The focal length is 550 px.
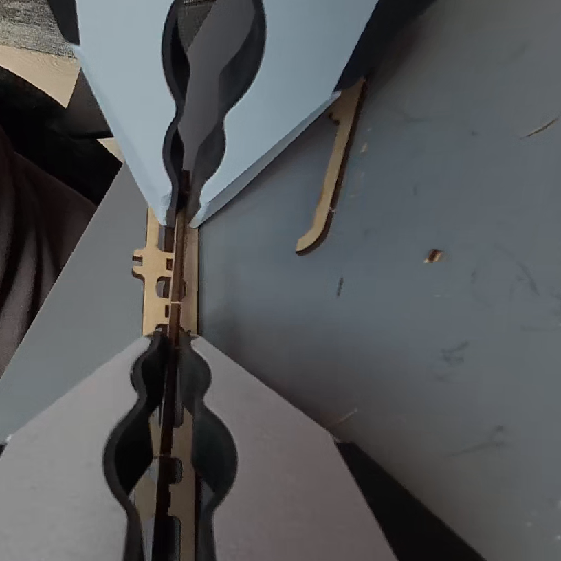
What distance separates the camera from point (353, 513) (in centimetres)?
8.0

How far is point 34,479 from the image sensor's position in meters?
0.078

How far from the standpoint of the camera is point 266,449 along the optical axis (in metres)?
0.091

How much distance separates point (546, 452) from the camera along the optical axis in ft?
0.375
